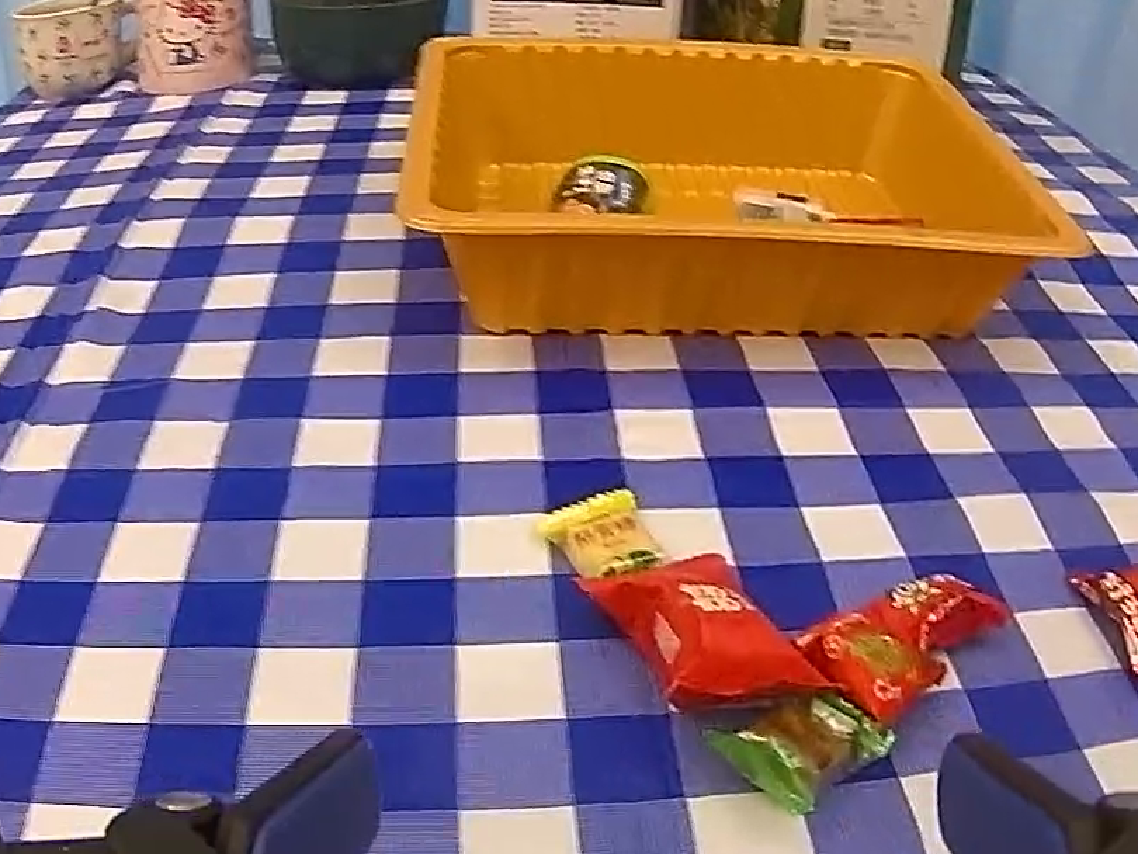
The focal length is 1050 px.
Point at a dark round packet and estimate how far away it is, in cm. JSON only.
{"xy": [600, 184], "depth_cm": 48.1}
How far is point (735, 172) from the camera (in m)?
0.547
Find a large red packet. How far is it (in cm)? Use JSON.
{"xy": [701, 641], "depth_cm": 25.6}
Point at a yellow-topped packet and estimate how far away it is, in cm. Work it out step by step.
Pixel: (603, 540)
Opposite edges: (561, 554), (645, 522)
Size in pixels = √((645 − 561)² + (554 − 522)²) = 90 px
Actual size ≈ 2.7 cm
Distance from the camera = focal length × actual size / size in pixels = 1050 × 2.7 / 90 = 31.5 cm
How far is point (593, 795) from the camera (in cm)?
25.1
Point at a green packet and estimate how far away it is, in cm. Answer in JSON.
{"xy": [804, 746], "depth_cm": 25.0}
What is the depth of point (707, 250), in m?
0.384
